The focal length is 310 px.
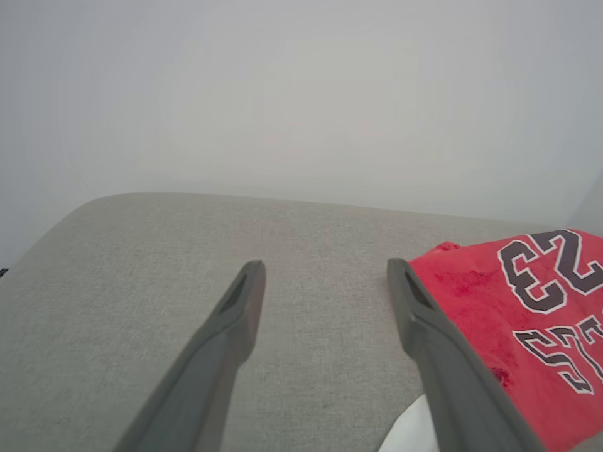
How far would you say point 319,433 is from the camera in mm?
210

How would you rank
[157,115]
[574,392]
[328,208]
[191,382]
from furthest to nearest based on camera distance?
1. [157,115]
2. [328,208]
3. [574,392]
4. [191,382]

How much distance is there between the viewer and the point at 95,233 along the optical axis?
0.388 metres

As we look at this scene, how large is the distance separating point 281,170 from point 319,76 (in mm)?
185

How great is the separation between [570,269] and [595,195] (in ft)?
2.011

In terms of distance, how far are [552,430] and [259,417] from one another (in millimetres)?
216

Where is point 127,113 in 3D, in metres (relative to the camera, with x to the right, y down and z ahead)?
(-0.292, -0.188, 0.536)

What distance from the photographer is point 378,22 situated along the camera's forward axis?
463 millimetres

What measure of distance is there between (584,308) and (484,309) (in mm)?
94

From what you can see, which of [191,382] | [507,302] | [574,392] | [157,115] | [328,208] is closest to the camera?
[191,382]

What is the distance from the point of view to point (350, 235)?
0.387 m

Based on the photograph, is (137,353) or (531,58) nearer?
(137,353)

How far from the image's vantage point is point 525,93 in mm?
531

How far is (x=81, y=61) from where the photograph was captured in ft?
1.599

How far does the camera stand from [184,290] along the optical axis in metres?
0.307

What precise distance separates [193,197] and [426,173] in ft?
1.479

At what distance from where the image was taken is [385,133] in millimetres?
568

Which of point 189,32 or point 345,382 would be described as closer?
point 345,382

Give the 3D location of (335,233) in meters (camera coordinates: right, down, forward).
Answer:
(0.043, 0.009, 0.391)

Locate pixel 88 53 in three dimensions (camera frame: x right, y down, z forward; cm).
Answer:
(-32.4, -26.4, 48.0)

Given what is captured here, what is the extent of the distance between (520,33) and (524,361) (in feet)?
1.744

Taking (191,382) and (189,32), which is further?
(189,32)

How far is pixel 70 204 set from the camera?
63.2cm
